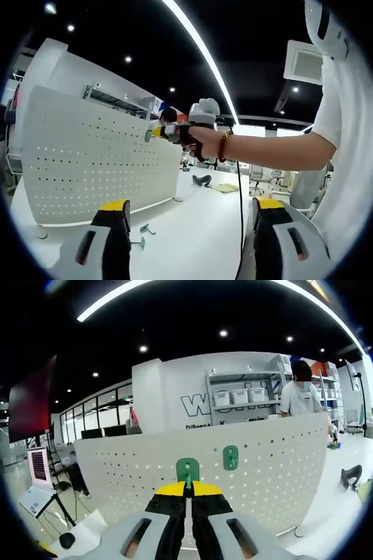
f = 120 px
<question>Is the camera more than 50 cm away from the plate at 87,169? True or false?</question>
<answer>False</answer>
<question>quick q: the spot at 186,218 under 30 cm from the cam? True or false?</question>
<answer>False</answer>
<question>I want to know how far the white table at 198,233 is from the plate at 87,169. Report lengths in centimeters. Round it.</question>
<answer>41 cm</answer>
